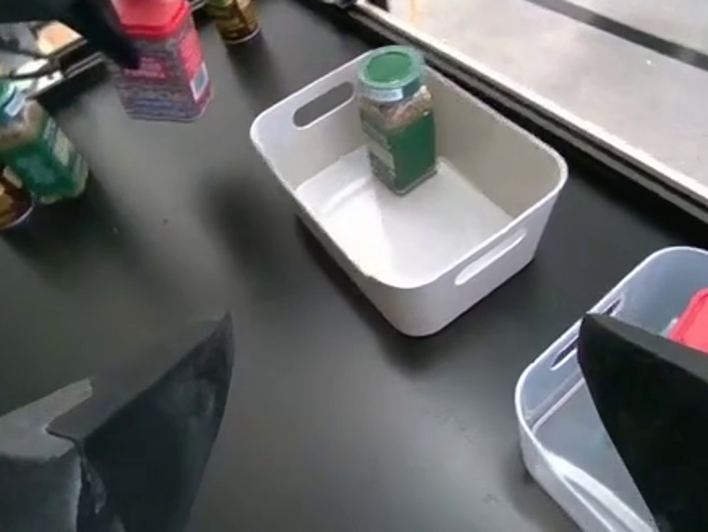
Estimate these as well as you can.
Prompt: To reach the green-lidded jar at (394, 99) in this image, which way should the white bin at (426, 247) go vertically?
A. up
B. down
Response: A

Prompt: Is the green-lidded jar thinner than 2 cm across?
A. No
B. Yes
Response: A

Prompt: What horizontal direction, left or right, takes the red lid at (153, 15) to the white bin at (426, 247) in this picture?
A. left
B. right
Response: B

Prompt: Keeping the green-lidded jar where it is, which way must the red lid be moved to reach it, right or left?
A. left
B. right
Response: B

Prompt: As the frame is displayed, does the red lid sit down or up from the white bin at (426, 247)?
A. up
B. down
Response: A

